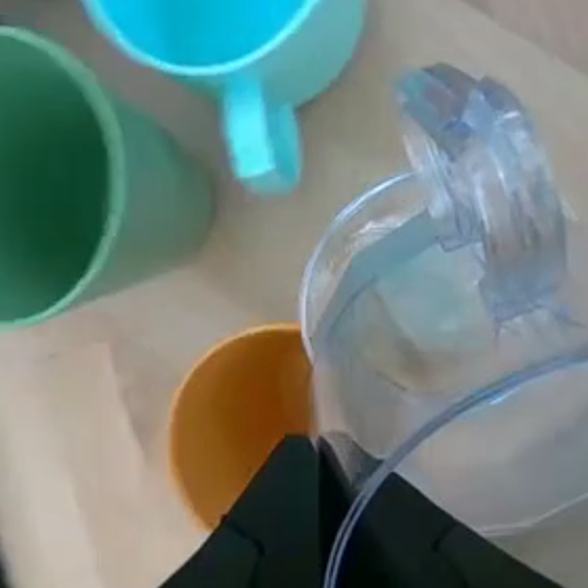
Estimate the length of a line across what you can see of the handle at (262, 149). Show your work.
Physical size ≈ 3.6 cm
Opposite edges: (262, 85), (262, 192)
Size in the image = 192 - 85 = 107 px
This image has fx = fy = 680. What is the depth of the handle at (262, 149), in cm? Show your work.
Distance from the camera = focal length · physical size / size in the image = 680 · 3.6 / 107 = 22.9 cm
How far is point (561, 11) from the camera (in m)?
0.310
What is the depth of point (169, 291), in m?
0.327
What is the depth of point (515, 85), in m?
0.279
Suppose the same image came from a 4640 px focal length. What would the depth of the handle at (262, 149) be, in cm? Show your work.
Distance from the camera = focal length · physical size / size in the image = 4640 · 3.6 / 107 = 156.1 cm
